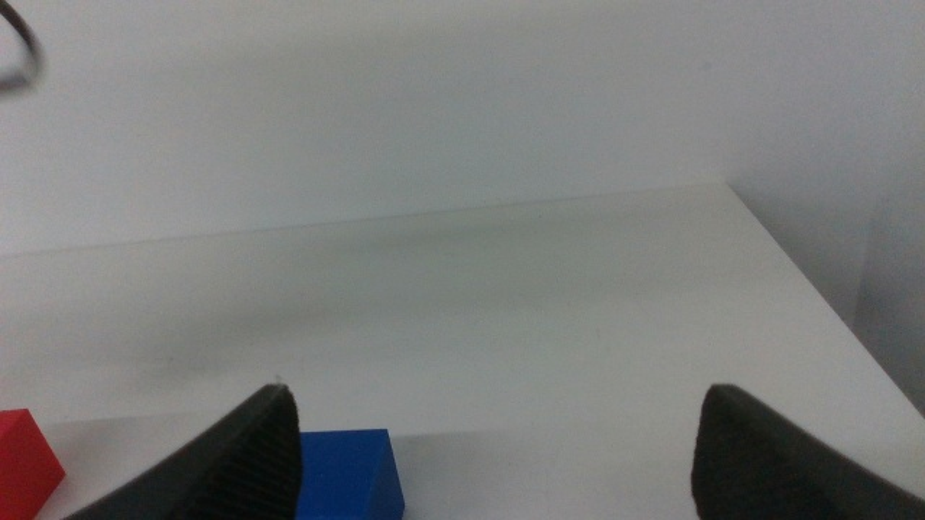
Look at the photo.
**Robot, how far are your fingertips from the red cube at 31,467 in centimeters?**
Something like 34.5 centimetres.

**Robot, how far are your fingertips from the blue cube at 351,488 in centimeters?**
Something like 17.6 centimetres.

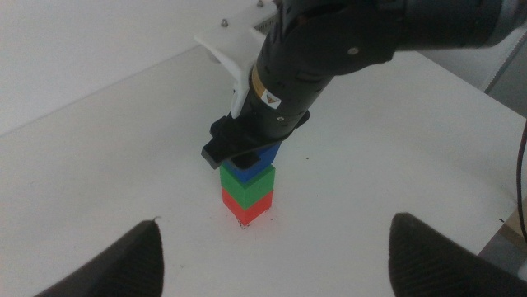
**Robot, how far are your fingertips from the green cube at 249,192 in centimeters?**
Something like 33.2 centimetres.

